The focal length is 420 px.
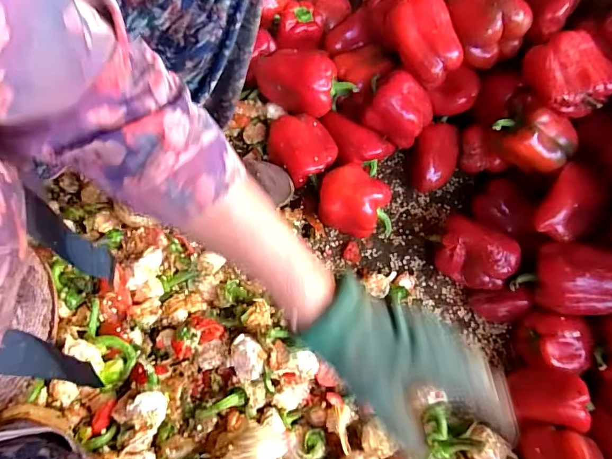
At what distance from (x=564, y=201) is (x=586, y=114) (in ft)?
0.32

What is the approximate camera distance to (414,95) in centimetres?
51.3

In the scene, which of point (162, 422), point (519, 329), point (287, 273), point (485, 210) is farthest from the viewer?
point (485, 210)

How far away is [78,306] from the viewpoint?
1.560 ft

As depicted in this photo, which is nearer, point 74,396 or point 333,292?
point 333,292

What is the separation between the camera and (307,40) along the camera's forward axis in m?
0.61

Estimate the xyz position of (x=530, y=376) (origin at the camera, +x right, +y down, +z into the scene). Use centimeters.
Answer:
(23.4, 15.4, 43.4)

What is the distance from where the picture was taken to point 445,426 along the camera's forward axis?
440 mm

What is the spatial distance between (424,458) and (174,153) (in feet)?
1.21

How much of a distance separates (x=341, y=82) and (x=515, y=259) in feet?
1.01

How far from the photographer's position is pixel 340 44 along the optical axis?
622mm

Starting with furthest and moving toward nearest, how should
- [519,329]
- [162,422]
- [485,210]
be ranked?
1. [485,210]
2. [519,329]
3. [162,422]

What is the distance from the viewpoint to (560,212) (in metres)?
0.42

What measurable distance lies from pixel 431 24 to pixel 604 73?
0.599 ft

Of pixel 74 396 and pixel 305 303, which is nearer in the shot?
pixel 305 303

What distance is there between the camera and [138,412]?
416 mm

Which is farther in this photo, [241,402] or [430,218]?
[430,218]

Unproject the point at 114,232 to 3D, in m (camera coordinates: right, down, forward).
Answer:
(-0.243, 0.004, 0.527)

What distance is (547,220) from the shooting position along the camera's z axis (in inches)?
16.69

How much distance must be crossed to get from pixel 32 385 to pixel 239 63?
37.1 cm

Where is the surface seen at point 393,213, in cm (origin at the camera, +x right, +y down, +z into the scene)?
(12.2, -2.2, 58.0)

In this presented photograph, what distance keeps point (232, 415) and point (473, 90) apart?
1.546 ft

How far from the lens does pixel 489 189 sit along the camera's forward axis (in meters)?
0.53
